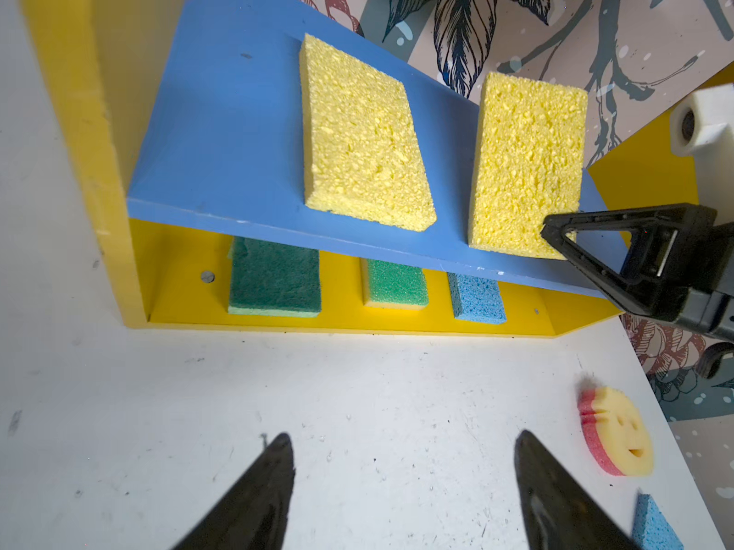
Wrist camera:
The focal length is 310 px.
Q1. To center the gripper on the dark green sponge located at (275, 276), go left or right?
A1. left

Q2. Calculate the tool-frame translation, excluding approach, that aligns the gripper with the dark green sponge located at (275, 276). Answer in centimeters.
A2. 10.4 left and 3.1 down

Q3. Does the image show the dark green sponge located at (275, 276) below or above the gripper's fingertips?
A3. above

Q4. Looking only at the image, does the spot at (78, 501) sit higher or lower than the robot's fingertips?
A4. lower

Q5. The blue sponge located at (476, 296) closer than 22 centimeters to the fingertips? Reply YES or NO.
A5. NO

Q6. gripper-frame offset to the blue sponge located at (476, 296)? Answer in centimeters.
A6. 9.2 right, 11.5 down and 26.7 forward

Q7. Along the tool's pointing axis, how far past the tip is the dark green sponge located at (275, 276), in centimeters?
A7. 16.1

